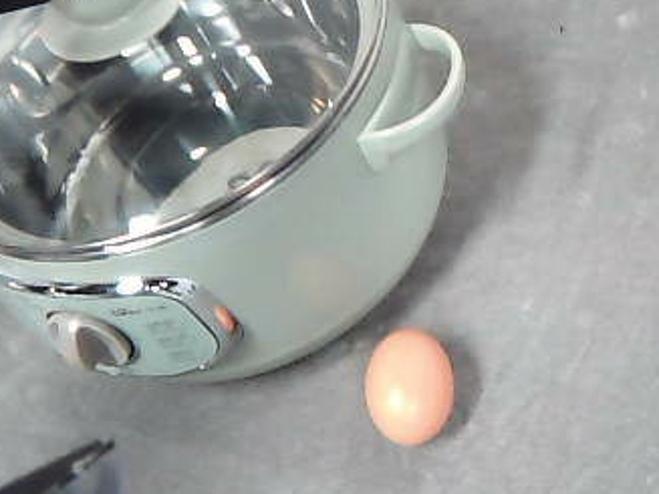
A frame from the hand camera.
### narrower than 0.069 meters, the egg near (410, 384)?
Yep.

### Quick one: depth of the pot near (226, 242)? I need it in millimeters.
384

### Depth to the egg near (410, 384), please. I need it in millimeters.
422

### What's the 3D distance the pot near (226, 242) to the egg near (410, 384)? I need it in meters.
0.106

